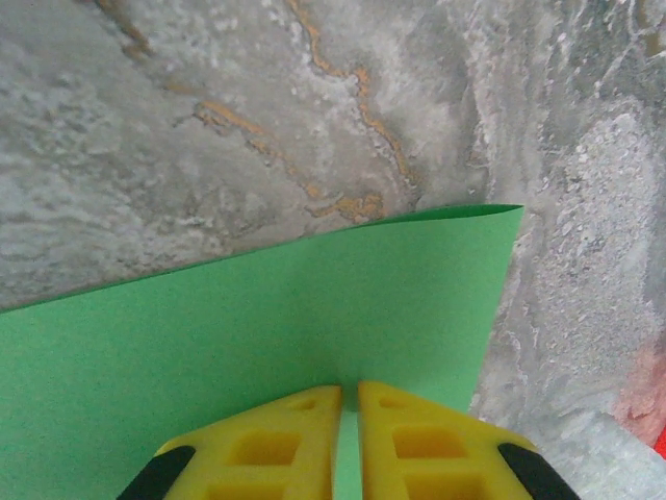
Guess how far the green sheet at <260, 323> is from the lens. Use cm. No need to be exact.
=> Depth: 7 centimetres.
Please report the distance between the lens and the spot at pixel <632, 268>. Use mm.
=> Approximately 137 millimetres.
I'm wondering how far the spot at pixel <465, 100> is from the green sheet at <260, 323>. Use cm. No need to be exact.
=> I'd say 5 centimetres.
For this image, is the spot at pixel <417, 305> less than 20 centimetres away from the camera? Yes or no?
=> yes
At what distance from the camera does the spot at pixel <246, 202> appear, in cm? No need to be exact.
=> 6 centimetres, roughly.
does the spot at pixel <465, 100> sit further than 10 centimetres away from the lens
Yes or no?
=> no
